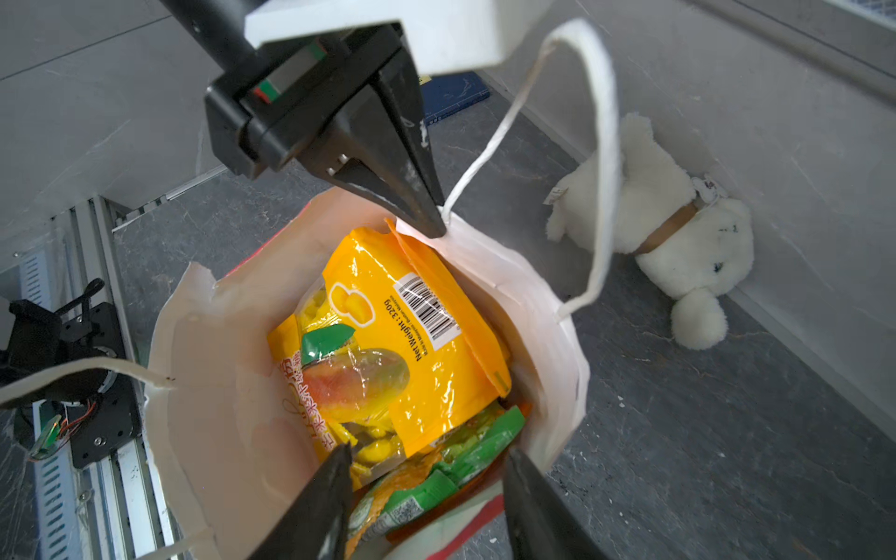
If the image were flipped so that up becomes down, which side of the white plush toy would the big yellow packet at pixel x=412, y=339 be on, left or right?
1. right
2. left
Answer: 2
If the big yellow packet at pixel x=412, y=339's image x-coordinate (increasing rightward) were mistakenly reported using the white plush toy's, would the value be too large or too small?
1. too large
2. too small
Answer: 1
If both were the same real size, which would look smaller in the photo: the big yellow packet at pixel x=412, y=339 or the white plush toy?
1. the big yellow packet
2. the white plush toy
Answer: 2
